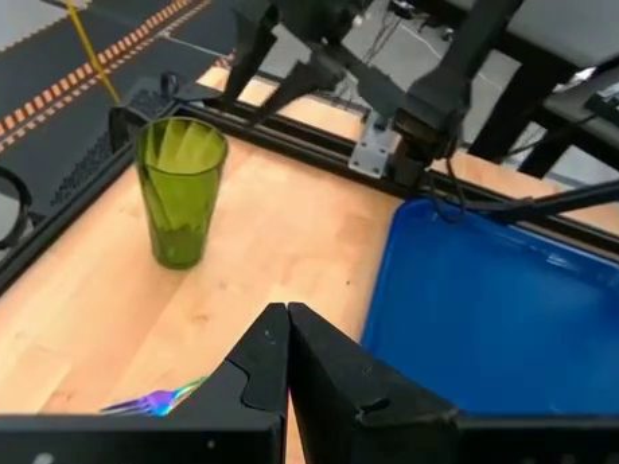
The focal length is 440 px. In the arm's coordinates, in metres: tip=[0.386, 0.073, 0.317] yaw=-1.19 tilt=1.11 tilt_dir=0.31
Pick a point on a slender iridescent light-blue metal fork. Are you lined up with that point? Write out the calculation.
Slender iridescent light-blue metal fork: at (158, 402)
Spot straight below the gripper: below the picture
Error right in the picture ≈ -0.048 m
Error up in the picture ≈ 0.108 m
Picture right, in the arm's axes = (cos(yaw), sin(yaw)) = (cos(-1.19), sin(-1.19)) = (0.372, -0.928)
Picture up, in the arm's axes = (-sin(yaw), cos(yaw)) = (0.928, 0.372)
Move = error right × picture right + error up × picture up = -0.048 × (0.372, -0.928) + 0.108 × (0.928, 0.372) = (0.082, 0.085) m
Target = tip + move = (0.386, 0.073) + (0.082, 0.085) = (0.468, 0.158) m
Length of the move = √(0.082² + 0.085²) = 0.118 m
Lined up (within 0.02 m)? 0.118 ≥ 0.02, so no
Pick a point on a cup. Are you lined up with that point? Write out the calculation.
Cup: at (182, 147)
Spot straight below the gripper: below the picture
Error right in the picture ≈ -0.054 m
Error up in the picture ≈ 0.323 m
Picture right, in the arm's axes = (cos(yaw), sin(yaw)) = (cos(-1.19), sin(-1.19)) = (0.372, -0.928)
Picture up, in the arm's axes = (-sin(yaw), cos(yaw)) = (0.928, 0.372)
Move = error right × picture right + error up × picture up = -0.054 × (0.372, -0.928) + 0.323 × (0.928, 0.372) = (0.280, 0.170) m
Target = tip + move = (0.386, 0.073) + (0.280, 0.170) = (0.666, 0.243) m
Length of the move = √(0.280² + 0.170²) = 0.328 m
Lined up (within 0.02 m)? 0.328 ≥ 0.02, so no
